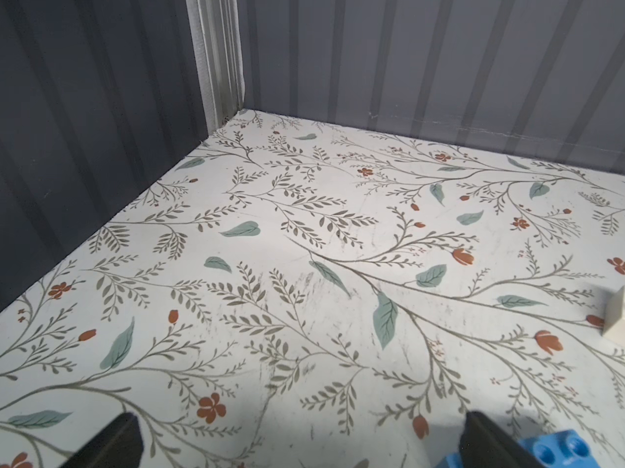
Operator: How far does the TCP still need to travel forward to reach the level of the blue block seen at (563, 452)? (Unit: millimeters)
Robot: 26 mm
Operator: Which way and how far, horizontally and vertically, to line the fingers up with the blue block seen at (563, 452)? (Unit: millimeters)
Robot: right 114 mm, down 53 mm
